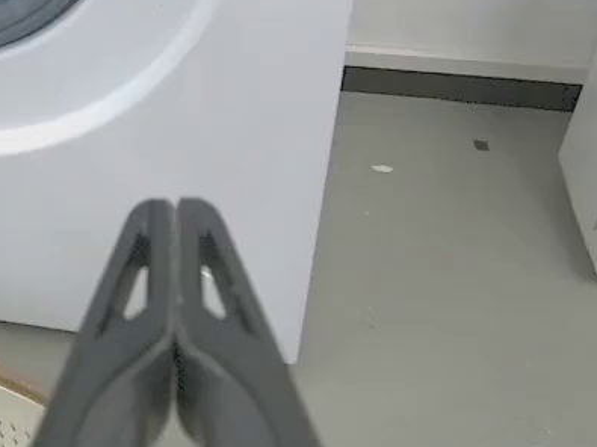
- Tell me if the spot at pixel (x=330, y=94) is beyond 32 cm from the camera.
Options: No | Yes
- Yes
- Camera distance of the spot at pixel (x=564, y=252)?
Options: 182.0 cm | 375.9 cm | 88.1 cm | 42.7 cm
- 88.1 cm
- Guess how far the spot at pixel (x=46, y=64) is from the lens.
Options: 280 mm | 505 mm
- 505 mm
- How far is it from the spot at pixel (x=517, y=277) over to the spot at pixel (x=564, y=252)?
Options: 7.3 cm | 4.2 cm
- 7.3 cm
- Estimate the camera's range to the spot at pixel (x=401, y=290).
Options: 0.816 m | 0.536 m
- 0.816 m
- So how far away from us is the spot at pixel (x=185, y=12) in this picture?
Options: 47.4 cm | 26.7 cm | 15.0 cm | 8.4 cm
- 47.4 cm
